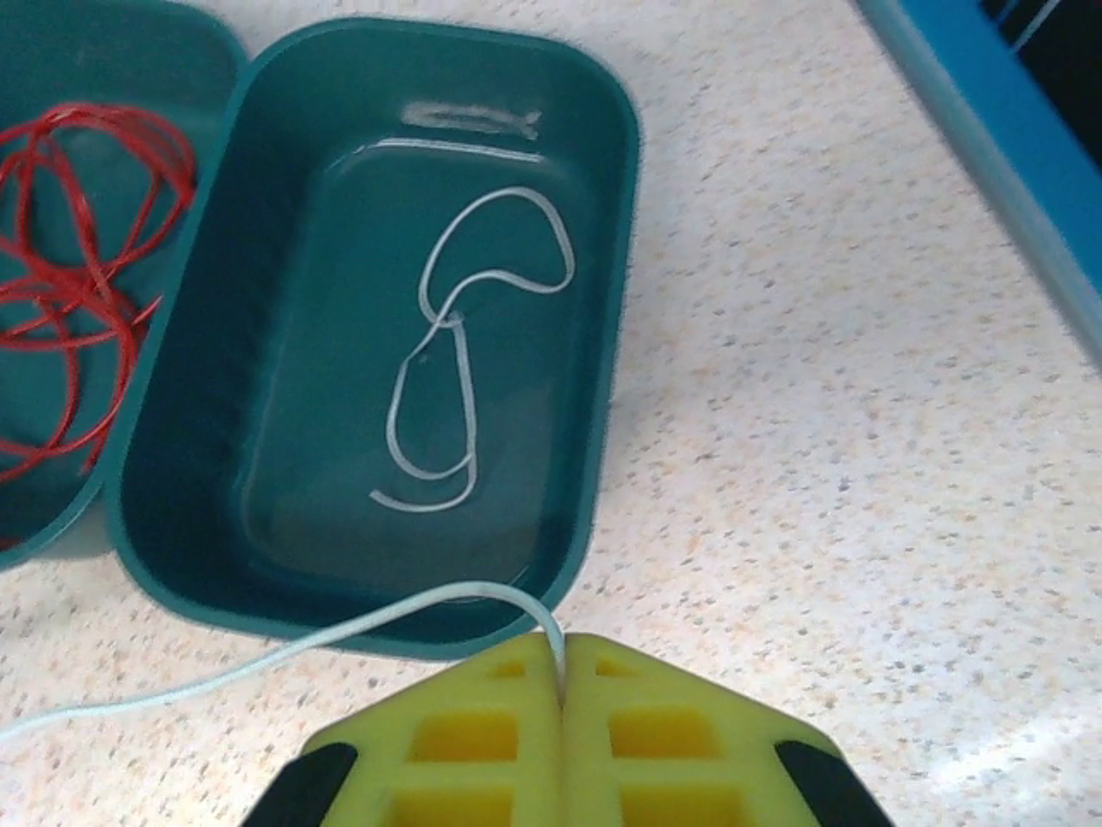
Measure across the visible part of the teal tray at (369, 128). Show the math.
True size ~ 16.1 cm
Edge pixels: (165, 305), (611, 363)
Size in the image = sqrt((611 - 165)**2 + (363 - 305)**2) = 450 px
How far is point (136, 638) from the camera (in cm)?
27.5
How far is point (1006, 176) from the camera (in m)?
0.33
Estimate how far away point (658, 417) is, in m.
0.29
